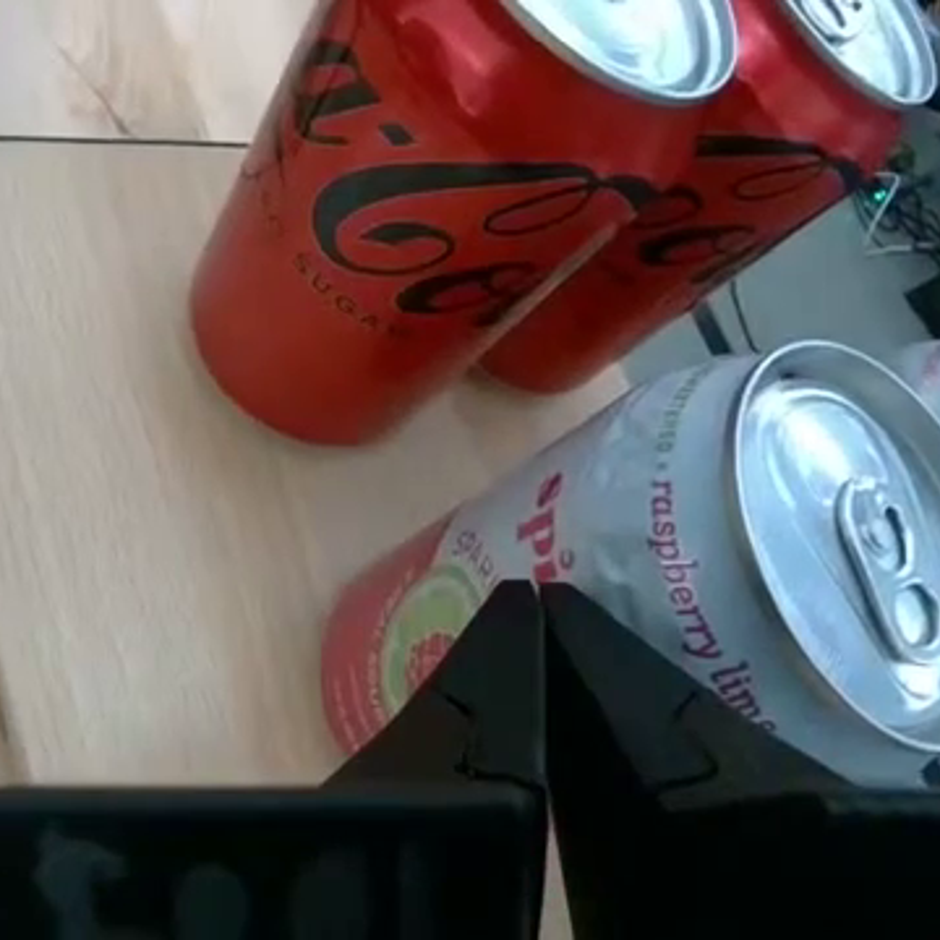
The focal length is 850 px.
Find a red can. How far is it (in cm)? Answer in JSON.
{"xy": [484, 121], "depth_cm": 12.1}
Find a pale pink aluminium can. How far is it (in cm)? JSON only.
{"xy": [755, 507], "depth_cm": 9.6}
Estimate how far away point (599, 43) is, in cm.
11.6
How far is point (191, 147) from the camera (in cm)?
22.1
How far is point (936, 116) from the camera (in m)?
2.40
